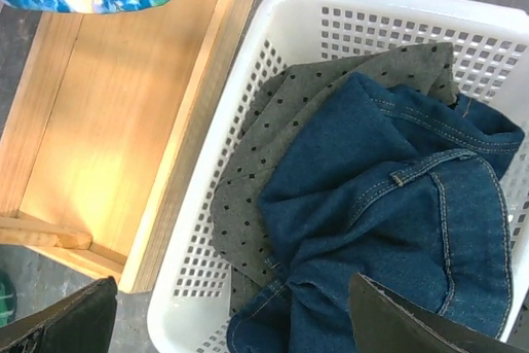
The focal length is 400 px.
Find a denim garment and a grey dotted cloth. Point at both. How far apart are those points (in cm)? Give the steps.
Denim garment: at (384, 190), depth ≈ 27.4 cm
Grey dotted cloth: at (286, 103), depth ≈ 33.4 cm
Difference across the image ≈ 9.9 cm
Depth difference = 33.4 - 27.4 = 6.0 cm
Distance = √(difference across the image² + depth difference²) = √(9.9² + 6.0²) = 11.6 cm
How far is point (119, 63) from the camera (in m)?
0.505
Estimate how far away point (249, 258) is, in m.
0.370
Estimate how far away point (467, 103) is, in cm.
34.2
